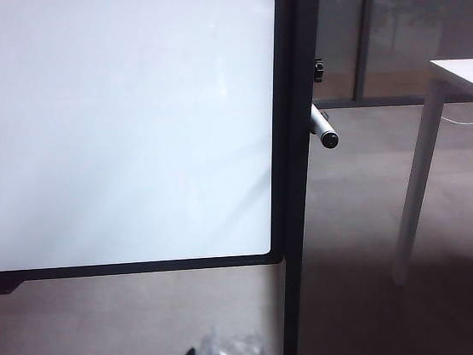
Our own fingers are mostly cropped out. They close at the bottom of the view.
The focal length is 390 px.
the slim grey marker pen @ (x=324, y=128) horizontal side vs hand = Right
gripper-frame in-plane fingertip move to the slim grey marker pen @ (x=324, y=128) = Right 86 mm, then down 51 mm
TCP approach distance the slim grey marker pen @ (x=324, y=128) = 292 mm
